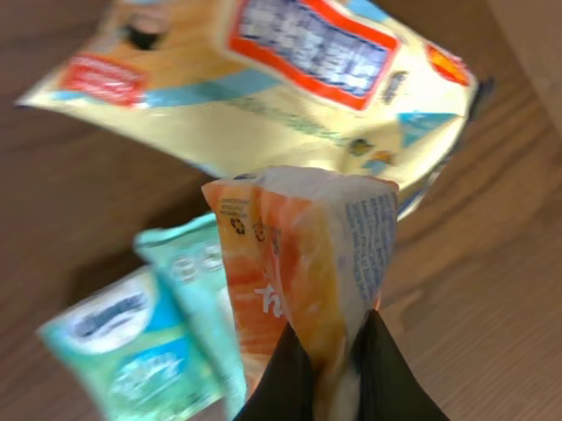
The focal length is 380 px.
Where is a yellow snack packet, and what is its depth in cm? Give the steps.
Pixel: (252, 85)
Endpoints: (84, 47), (464, 121)
Apparent size = √((464 − 84)² + (121 − 47)²) = 387 px
Actual size ≈ 18.5 cm
Distance = focal length × actual size / apparent size = 380 × 18.5 / 387 = 18.2 cm
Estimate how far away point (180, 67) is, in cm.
17.1
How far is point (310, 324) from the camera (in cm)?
7.7
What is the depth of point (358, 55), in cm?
19.7
